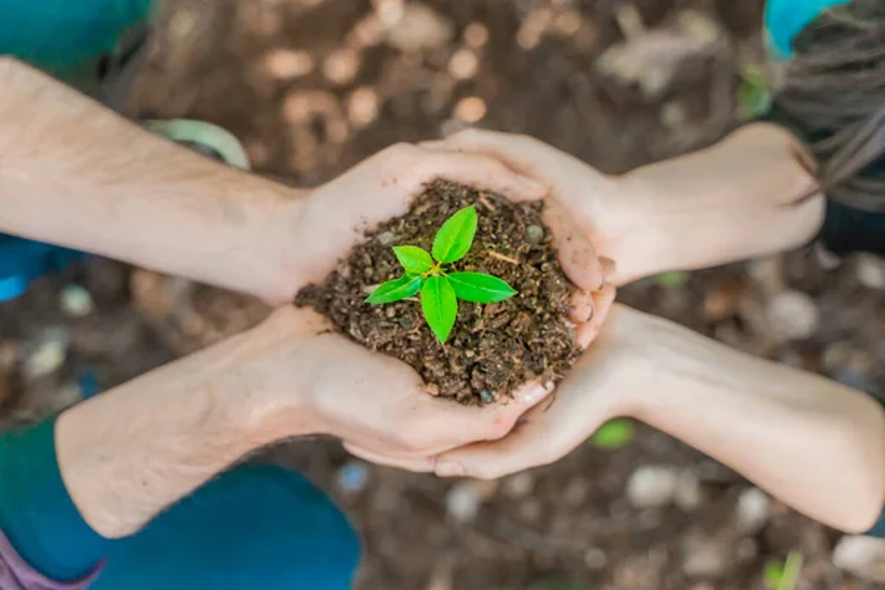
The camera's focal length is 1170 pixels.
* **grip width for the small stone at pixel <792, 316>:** 0.043 metres
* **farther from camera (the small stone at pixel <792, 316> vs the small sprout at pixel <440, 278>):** the small stone
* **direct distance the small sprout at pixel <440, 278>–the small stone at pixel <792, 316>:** 0.453 metres
